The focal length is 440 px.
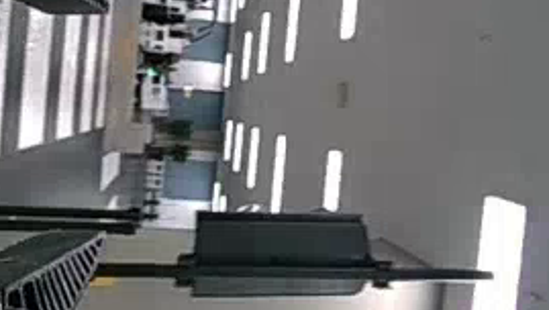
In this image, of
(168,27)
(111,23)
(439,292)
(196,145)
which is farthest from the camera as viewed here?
(196,145)

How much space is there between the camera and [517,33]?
2.179m

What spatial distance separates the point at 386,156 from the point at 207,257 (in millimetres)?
2124

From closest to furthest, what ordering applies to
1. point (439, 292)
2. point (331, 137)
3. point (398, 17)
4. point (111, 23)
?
point (439, 292)
point (398, 17)
point (331, 137)
point (111, 23)

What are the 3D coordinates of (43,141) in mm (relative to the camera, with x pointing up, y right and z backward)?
(107, -1835, -3451)

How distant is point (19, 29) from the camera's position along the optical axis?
2.724m

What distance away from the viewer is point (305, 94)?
18.279 feet

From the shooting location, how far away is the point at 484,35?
2.404 m

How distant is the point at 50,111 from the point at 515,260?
338.7 cm

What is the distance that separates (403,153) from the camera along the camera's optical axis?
3.189 meters

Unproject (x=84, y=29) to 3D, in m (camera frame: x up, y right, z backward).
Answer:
(1.296, -1.958, -4.403)

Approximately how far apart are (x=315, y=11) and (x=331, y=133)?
5.644 ft

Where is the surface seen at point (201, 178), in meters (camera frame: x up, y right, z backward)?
(-0.591, -1.909, -11.481)

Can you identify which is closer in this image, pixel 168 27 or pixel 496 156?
pixel 496 156

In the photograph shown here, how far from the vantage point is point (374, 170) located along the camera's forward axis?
3597 mm

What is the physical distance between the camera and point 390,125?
3.385 meters

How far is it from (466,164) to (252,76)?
23.290 feet

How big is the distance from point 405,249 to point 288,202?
118.73 inches

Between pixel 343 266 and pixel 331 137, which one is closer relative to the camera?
pixel 343 266

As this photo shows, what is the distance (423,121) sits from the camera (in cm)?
295.6

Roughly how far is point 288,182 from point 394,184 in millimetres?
2921

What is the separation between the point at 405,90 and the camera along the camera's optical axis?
3.207 meters

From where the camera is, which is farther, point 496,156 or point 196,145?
point 196,145
